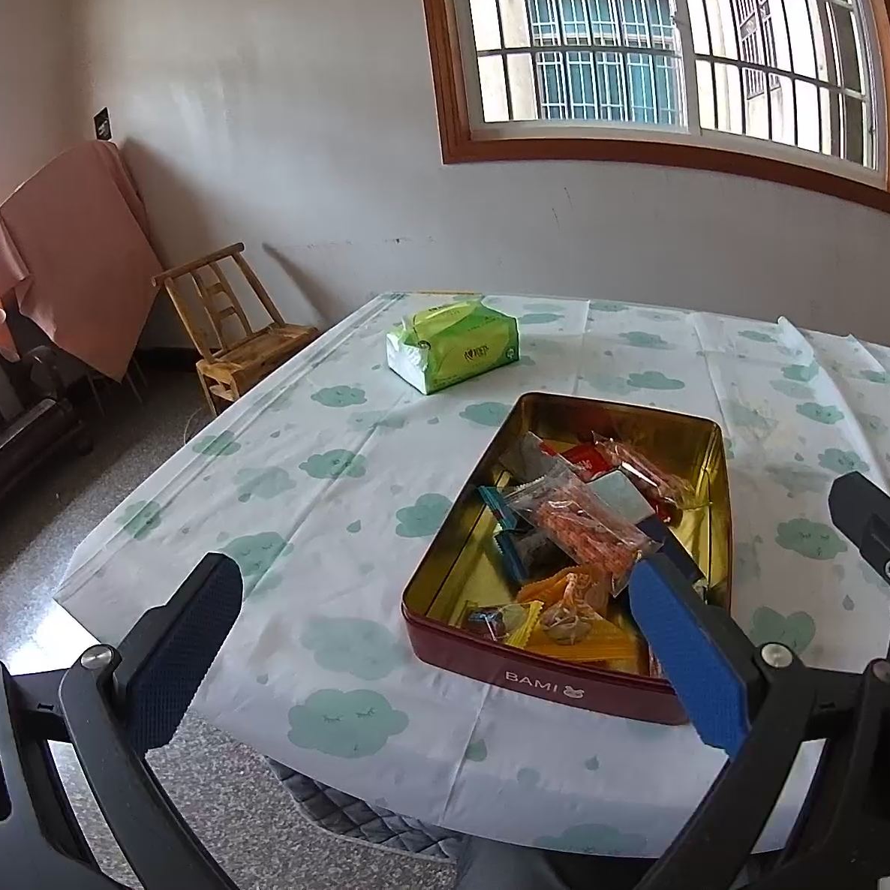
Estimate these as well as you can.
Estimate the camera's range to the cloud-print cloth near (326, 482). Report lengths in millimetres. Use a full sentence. The cloud-print cloth near (326, 482) appears at a camera distance of 401 mm.
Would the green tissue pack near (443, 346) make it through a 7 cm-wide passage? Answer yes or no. no
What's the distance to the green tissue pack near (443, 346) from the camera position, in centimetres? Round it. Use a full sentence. The green tissue pack near (443, 346) has a depth from the camera of 50 cm.
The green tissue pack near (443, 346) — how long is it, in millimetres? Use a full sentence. Based on the photo, the length of the green tissue pack near (443, 346) is estimated at 158 mm.
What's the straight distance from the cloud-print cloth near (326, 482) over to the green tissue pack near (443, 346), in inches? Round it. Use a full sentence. The straight-line distance between the cloud-print cloth near (326, 482) and the green tissue pack near (443, 346) is 8 in.
